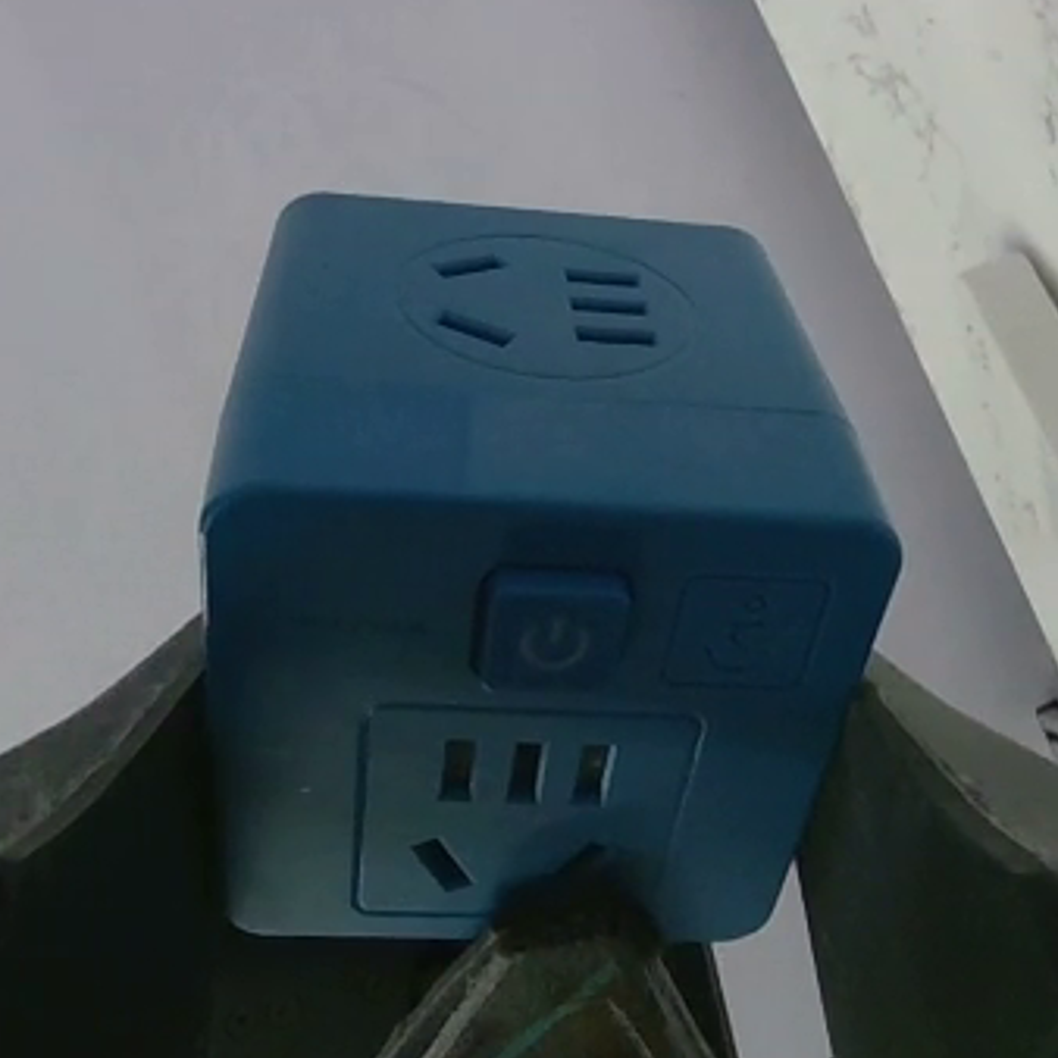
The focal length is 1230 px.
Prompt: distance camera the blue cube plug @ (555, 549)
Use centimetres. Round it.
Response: About 10 cm from the camera.

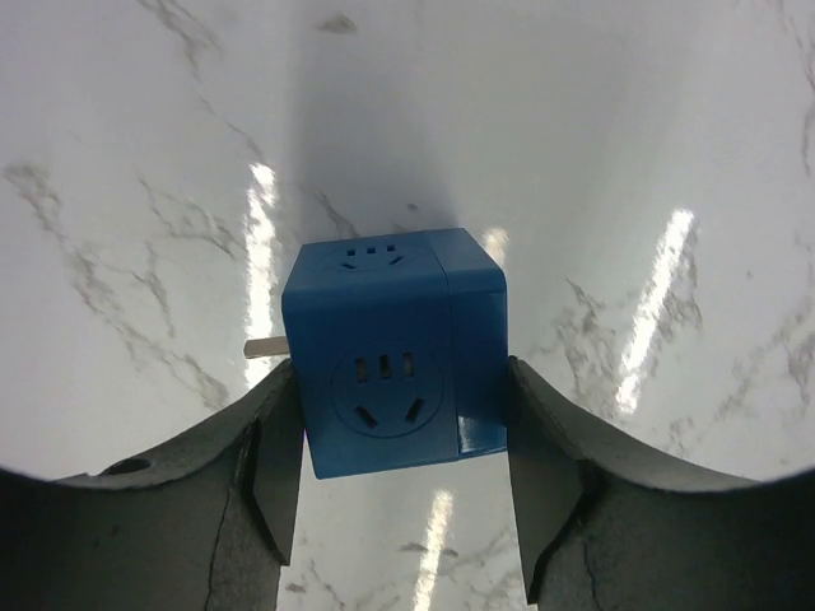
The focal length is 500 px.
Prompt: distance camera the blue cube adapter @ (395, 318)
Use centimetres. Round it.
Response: About 13 cm from the camera.

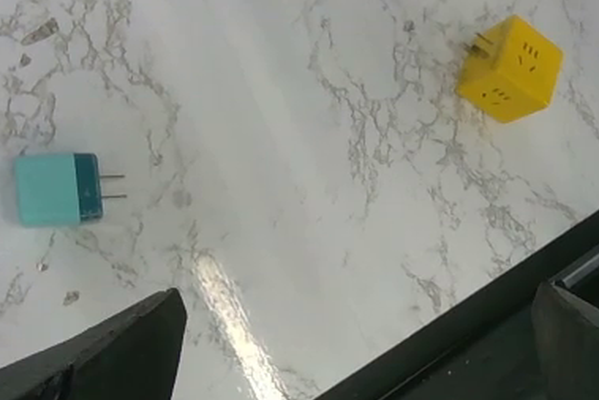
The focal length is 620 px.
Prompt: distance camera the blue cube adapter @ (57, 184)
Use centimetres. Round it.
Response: About 36 cm from the camera.

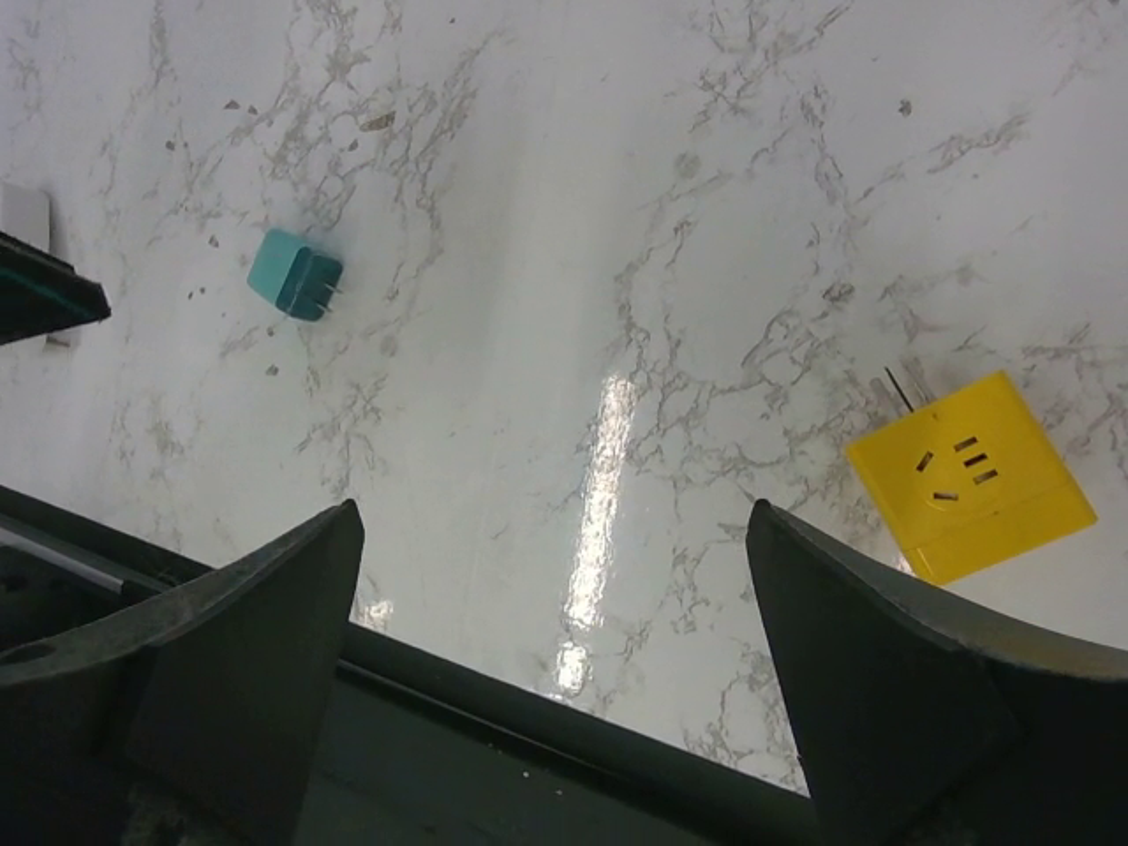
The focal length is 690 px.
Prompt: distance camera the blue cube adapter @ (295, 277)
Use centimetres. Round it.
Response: About 40 cm from the camera.

